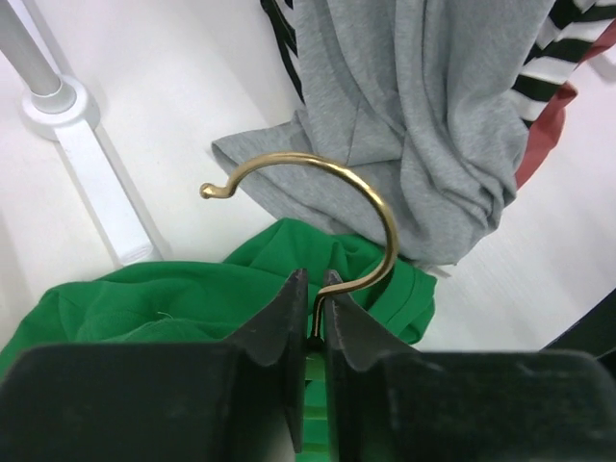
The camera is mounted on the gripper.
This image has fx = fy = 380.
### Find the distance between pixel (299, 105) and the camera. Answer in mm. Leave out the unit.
413

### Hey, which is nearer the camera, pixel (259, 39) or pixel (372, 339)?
pixel (372, 339)

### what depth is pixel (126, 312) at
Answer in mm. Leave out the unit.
265

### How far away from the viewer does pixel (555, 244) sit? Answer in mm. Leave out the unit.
405

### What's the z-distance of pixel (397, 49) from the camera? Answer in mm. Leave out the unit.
281

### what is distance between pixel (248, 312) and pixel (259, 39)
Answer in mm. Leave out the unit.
317

